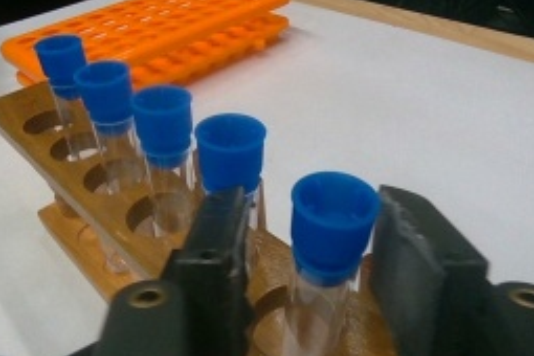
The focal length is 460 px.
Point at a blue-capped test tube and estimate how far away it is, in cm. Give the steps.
Location: (162, 101)
Edges: (161, 87), (169, 237)
Apparent span = √((169 - 161)² + (237 - 87)²) = 150 px
Actual span ≈ 4.5 cm
Depth = focal length · actual span / apparent span = 460 · 4.5 / 150 = 13.8 cm
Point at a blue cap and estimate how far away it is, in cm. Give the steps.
Location: (336, 199)
Edges: (335, 172), (335, 283)
Apparent span = 283 - 172 = 111 px
Actual span ≈ 1.9 cm
Depth = focal length · actual span / apparent span = 460 · 1.9 / 111 = 7.9 cm
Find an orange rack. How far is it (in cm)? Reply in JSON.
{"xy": [183, 28], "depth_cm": 38.1}
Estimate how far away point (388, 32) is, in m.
0.46
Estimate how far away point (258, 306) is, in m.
0.10
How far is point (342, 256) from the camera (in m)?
0.08
